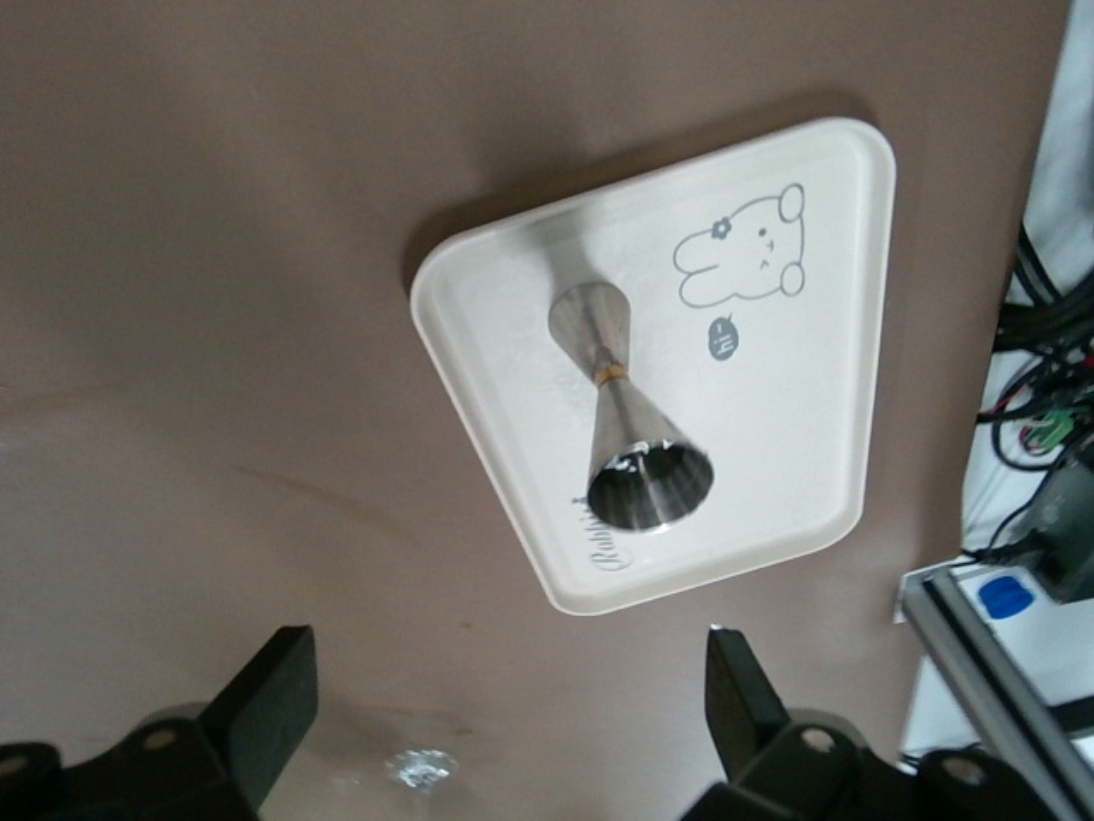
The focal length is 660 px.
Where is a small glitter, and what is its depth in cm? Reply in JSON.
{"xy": [419, 772], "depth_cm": 63.7}
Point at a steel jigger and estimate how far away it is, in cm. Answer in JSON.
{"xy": [623, 426], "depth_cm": 23.4}
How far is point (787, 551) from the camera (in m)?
0.474
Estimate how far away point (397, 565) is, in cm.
42.9
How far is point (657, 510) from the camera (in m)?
0.248
